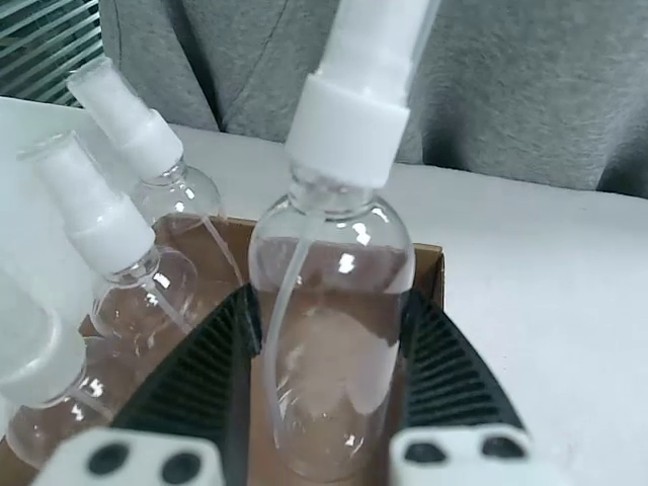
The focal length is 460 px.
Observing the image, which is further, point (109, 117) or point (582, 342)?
point (582, 342)

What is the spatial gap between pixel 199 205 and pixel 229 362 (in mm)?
129

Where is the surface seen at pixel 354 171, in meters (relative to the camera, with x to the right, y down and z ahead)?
(0.005, -0.015, 0.097)

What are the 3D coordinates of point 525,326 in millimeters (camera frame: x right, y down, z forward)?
(116, 50, 276)

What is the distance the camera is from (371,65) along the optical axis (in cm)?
8.9

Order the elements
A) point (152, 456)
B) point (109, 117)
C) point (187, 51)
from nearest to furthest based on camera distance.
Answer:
point (152, 456), point (109, 117), point (187, 51)

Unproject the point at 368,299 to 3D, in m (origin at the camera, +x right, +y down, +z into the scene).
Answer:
(0.009, 0.014, 0.116)

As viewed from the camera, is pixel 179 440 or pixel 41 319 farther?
pixel 41 319

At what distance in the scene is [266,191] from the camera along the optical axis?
1.215 feet

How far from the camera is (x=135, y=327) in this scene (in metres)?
0.171

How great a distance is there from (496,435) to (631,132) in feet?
1.103

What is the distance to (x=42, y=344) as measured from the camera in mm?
124

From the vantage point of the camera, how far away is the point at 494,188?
0.370m

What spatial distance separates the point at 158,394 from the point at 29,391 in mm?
66

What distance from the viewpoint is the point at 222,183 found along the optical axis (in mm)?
378

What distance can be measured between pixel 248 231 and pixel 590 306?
0.710 feet

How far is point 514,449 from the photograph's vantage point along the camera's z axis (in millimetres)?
74

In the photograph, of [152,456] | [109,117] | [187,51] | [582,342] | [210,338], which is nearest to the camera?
[152,456]

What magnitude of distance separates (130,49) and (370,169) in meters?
0.379

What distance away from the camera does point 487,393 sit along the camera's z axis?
90mm

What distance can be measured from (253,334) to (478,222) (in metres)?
0.259

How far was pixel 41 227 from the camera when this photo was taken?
0.330 m

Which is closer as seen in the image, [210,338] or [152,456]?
[152,456]
